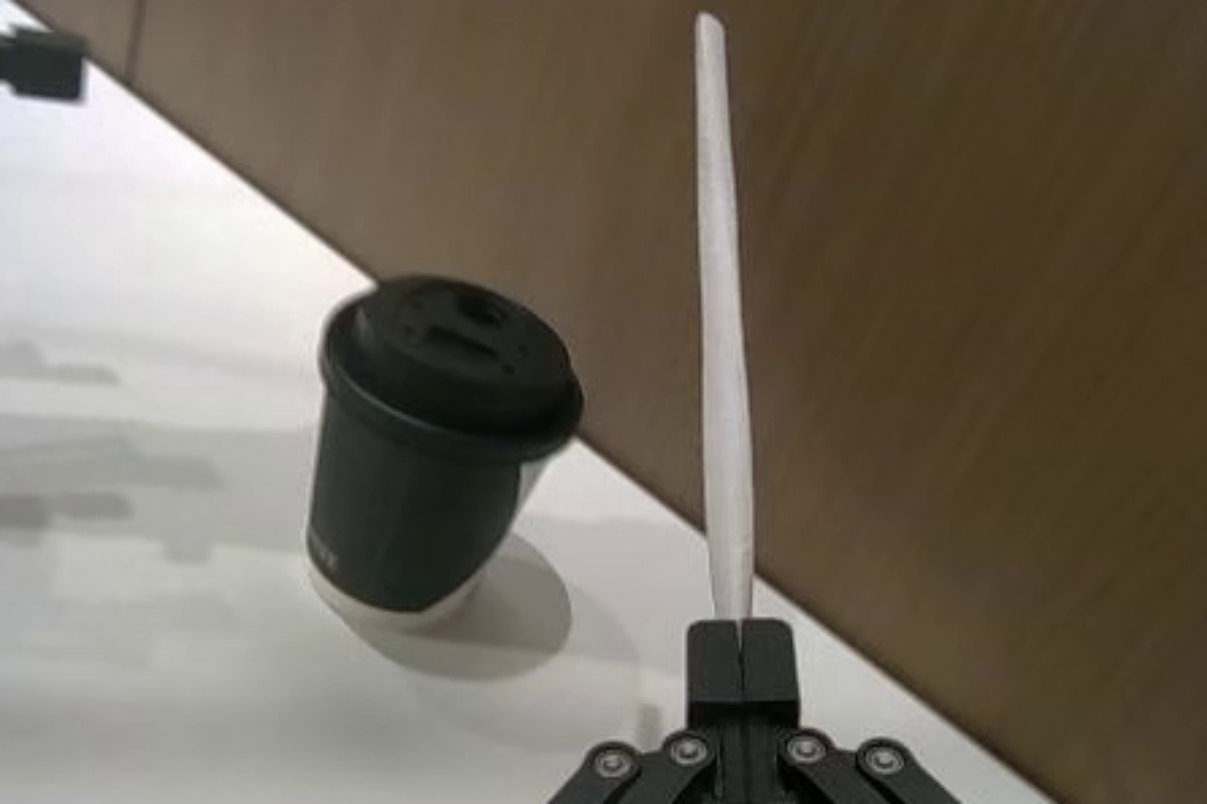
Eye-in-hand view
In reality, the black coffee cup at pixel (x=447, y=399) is 0.07 meters wide.
